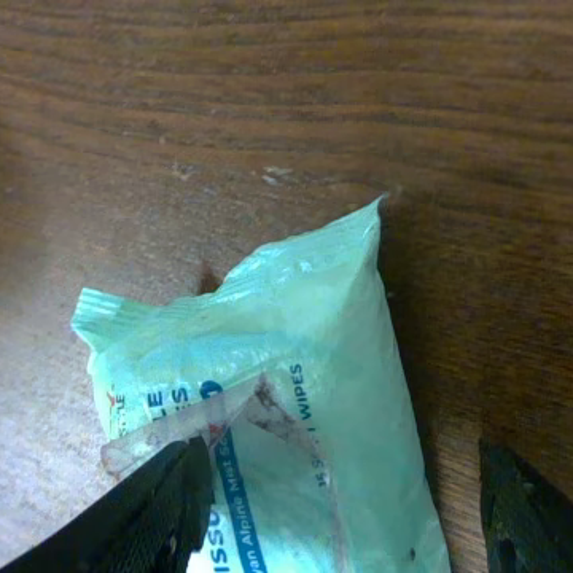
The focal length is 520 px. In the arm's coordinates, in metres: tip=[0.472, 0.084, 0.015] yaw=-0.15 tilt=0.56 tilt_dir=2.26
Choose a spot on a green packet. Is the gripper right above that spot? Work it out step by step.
Green packet: pixel (325, 510)
Spot straight below the gripper: (331, 474)
Error right in the picture ≈ 0.002 m
Error up in the picture ≈ -0.004 m
Picture right, in the arm's axes = (cos(yaw), sin(yaw)) = (cos(-0.15), sin(-0.15)) = (0.989, -0.149)
Picture up, in the arm's axes = (-sin(yaw), cos(yaw)) = (0.149, 0.989)
Move = error right * picture right + error up * picture up = 0.002 * (0.989, -0.149) + (-0.004) * (0.149, 0.989) = (0.001, -0.004) m
New position = tip + move = (0.472, 0.084) + (0.001, -0.004) = (0.473, 0.080) m
Distance to move = sqrt(0.001^2 + (-0.004)^2) = 0.004 m
Lined up (within 0.02 m)? 0.004 < 0.02, so yes
